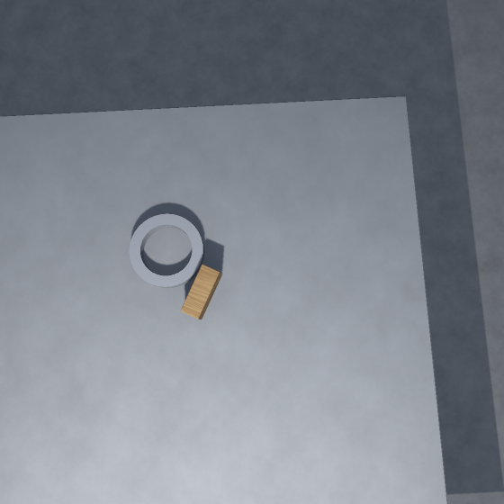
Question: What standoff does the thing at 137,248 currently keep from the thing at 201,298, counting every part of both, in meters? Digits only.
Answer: 0.007

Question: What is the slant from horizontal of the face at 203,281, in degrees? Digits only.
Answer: 0

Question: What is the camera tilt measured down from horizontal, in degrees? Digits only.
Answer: 82

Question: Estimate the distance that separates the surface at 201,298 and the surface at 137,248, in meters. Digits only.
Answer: 0.126

